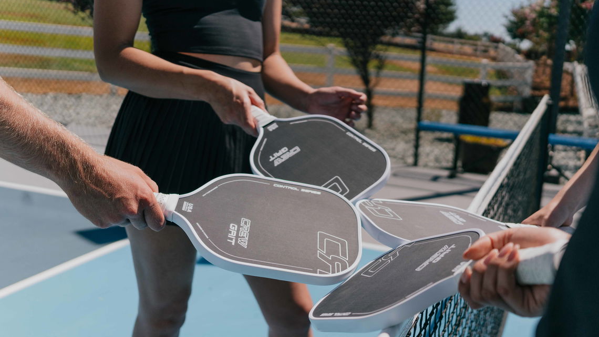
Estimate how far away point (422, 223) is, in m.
1.359
